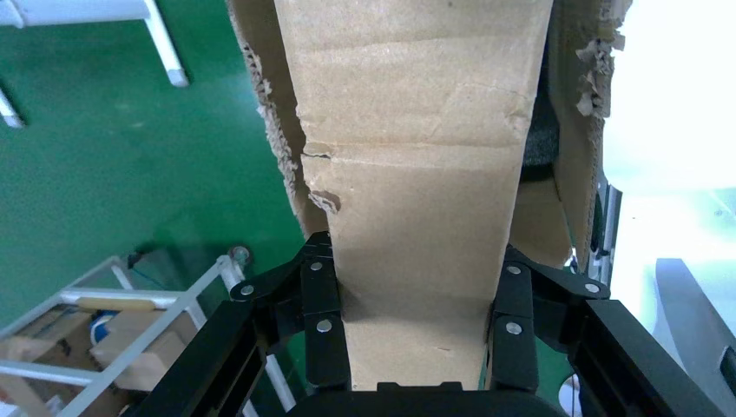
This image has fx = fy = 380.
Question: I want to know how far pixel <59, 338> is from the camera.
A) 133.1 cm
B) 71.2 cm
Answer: A

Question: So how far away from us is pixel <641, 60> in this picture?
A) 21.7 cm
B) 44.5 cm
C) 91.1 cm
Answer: B

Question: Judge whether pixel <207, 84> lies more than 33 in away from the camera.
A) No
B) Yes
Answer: B

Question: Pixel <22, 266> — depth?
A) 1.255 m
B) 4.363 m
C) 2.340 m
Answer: C

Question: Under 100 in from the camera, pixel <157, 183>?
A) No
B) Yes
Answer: B

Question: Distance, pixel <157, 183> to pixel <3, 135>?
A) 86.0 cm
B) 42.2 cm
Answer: A

